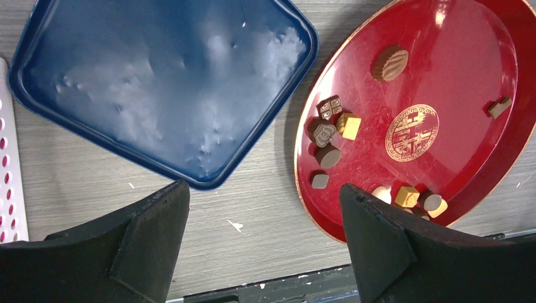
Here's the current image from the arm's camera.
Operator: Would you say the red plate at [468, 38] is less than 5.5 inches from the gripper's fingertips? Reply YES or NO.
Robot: NO
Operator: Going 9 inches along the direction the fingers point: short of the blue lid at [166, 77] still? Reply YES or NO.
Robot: NO
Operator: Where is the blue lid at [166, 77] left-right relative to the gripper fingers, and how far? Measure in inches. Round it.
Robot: left: 3 inches
